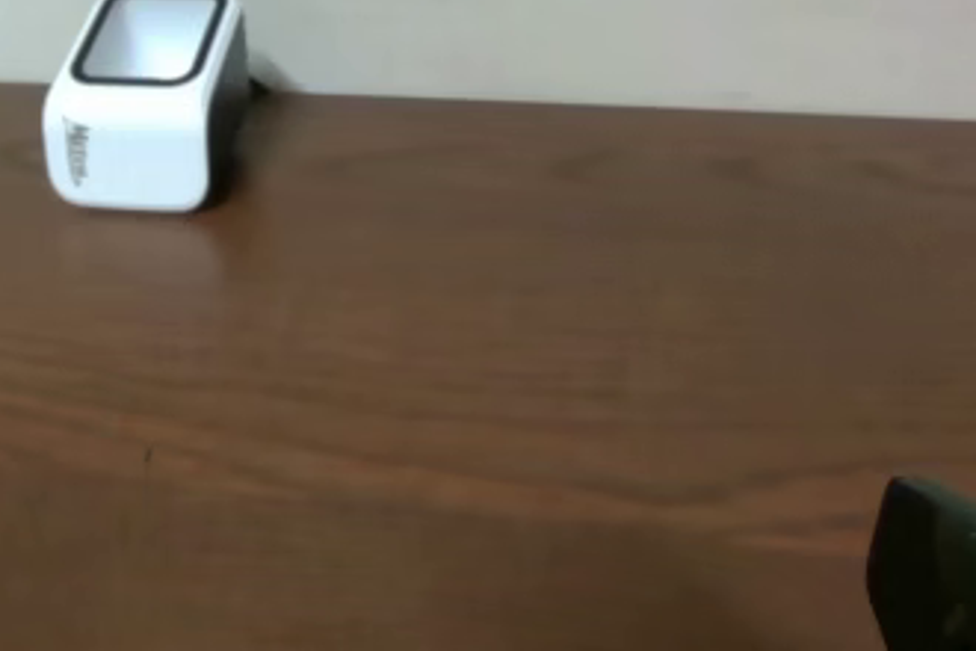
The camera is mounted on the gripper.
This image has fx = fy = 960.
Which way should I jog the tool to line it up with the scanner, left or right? Left.
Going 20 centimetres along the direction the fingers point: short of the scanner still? Yep.
